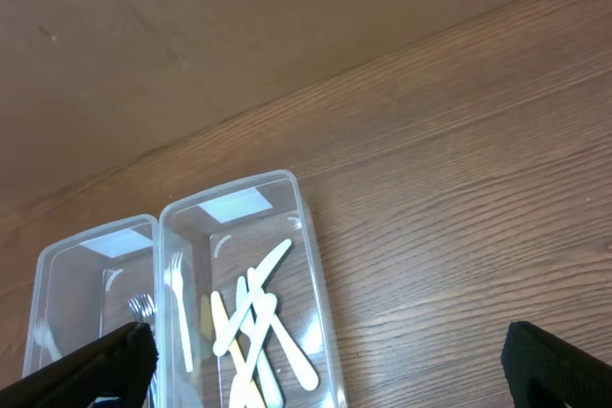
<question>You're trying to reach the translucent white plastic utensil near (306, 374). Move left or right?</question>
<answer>My answer: left.</answer>
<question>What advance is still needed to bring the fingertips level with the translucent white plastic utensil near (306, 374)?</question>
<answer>Looks like 23.9 cm.</answer>
